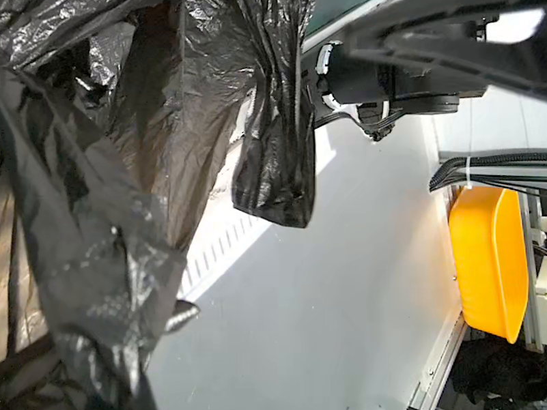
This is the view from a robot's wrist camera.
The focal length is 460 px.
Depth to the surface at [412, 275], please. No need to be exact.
It's 77 centimetres away.
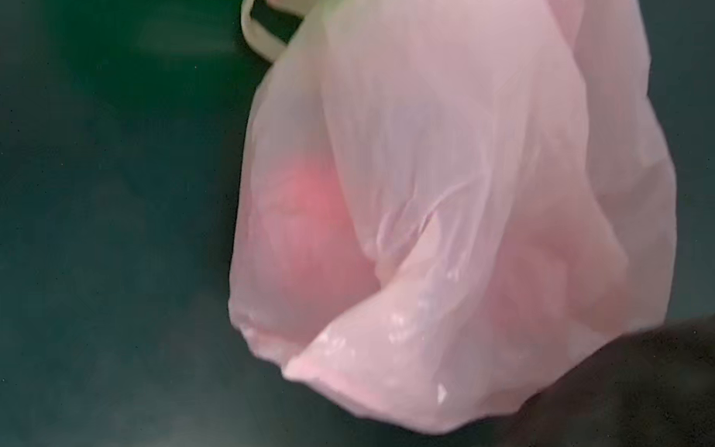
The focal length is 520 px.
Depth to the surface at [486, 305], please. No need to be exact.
It's 23 centimetres away.
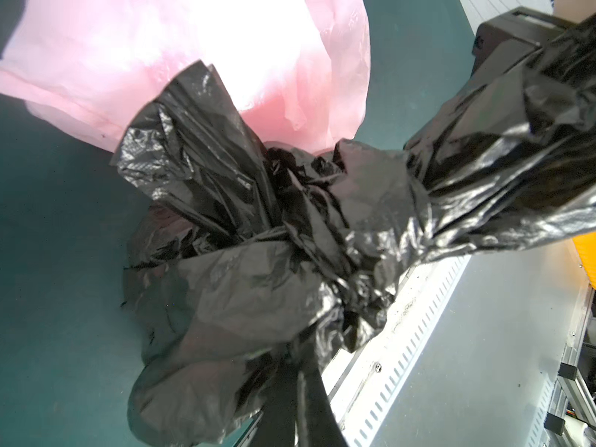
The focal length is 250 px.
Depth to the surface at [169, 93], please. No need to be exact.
It's 9 centimetres away.
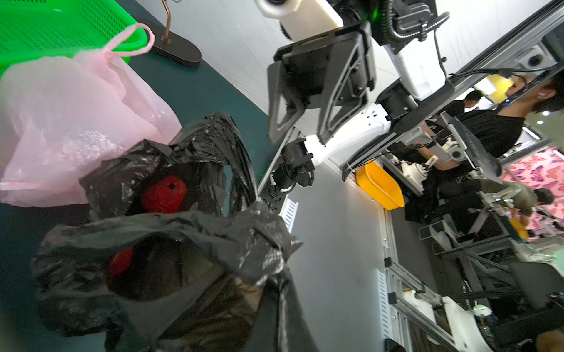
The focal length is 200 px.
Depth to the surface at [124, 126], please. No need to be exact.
It's 29 centimetres away.
